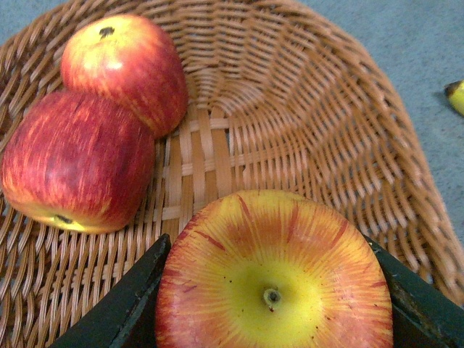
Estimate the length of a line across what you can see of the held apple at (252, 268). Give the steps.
True span ≈ 5.5 cm
Opposite edges: (164, 268), (380, 268)
Span in pixels = 380 − 164 = 216 px
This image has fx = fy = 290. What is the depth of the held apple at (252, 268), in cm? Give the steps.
Distance from the camera = focal length × true span / span in pixels = 290 × 5.5 / 216 = 7.4 cm
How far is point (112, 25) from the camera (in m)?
0.15
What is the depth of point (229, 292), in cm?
6.9
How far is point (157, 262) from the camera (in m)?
0.08
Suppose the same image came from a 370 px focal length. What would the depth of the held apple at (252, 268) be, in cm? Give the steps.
Distance from the camera = focal length × true span / span in pixels = 370 × 5.5 / 216 = 9.4 cm
